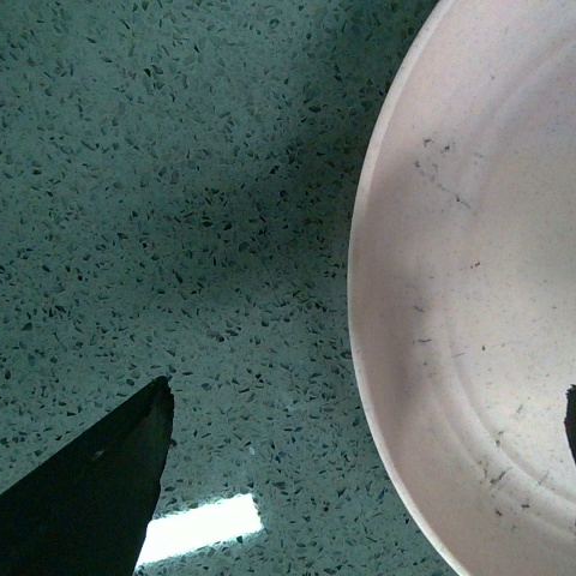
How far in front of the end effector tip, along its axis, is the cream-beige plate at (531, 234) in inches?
2.0 in

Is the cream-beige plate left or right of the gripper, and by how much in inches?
right 2.0 in

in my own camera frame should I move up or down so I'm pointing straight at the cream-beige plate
up

